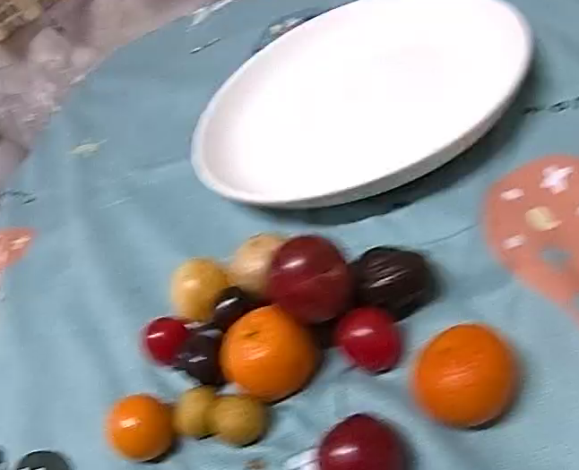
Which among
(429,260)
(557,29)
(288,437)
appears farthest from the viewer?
(557,29)

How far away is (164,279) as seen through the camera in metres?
0.384

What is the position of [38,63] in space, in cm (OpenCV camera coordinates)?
(-67.3, -49.6, 135.0)

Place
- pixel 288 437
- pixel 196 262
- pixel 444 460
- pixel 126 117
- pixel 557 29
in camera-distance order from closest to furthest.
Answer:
pixel 444 460 → pixel 288 437 → pixel 196 262 → pixel 557 29 → pixel 126 117

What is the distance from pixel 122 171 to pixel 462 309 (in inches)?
14.93

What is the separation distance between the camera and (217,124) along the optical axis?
44.6 centimetres

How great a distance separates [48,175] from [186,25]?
284 millimetres

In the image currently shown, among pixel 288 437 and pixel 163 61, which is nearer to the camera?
pixel 288 437

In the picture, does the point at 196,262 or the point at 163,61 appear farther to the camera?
the point at 163,61

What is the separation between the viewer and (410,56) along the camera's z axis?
0.416 meters

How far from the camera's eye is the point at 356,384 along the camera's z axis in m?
0.252

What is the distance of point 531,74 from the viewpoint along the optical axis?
1.136ft

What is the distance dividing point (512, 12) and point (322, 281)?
0.254 metres

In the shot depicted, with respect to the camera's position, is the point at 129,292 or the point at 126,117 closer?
the point at 129,292

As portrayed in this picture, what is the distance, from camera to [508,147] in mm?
313

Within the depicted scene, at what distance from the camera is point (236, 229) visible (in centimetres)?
38.1

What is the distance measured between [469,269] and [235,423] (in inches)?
5.51

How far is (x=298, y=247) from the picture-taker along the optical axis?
0.255 metres

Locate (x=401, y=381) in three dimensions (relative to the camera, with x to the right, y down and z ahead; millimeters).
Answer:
(52, 67, 245)

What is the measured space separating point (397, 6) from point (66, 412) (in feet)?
1.369

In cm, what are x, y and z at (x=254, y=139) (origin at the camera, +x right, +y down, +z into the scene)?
(-2.8, -7.8, 44.0)

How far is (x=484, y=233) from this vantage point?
27.7cm

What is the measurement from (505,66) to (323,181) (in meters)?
0.147
